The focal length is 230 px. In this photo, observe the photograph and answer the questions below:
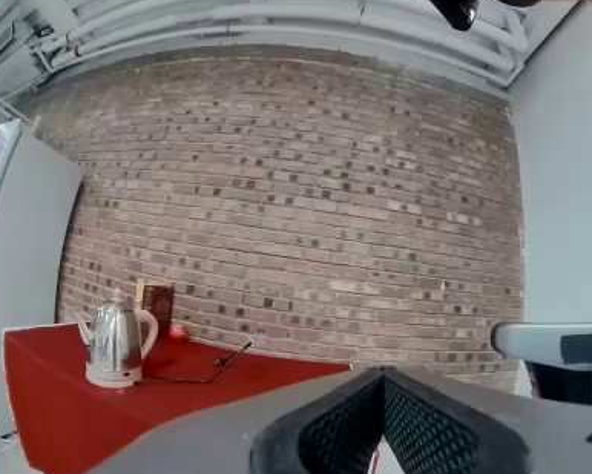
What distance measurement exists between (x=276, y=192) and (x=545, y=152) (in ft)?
4.791

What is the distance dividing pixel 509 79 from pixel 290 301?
1835 mm

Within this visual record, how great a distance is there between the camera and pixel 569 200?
0.588 m

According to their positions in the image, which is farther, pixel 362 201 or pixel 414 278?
pixel 362 201

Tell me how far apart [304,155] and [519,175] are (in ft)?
4.164

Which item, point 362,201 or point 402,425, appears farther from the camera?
point 362,201

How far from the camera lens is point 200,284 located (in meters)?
1.077

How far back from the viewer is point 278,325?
98.6cm

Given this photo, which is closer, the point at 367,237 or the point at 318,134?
the point at 367,237

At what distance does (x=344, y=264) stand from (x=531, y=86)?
164.7 centimetres

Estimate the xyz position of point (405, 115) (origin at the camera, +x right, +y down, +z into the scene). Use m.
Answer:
(0.565, -0.700, 1.127)

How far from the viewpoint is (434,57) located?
105.8cm

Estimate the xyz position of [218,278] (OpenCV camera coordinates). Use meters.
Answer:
(-0.351, 0.179, 1.070)

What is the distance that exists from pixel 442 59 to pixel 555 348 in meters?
1.668

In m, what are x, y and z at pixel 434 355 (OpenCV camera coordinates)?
(0.605, 0.549, 0.843)

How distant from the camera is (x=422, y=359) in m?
0.848

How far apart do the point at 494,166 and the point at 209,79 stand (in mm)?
1802

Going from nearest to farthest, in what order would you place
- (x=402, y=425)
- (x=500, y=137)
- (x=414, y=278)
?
(x=402, y=425)
(x=414, y=278)
(x=500, y=137)

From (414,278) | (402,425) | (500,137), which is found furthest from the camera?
(500,137)

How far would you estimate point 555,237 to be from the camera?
2.159ft

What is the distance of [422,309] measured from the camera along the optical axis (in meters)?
0.899

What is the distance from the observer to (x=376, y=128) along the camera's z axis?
44.47 inches

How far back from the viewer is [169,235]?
115.4 cm
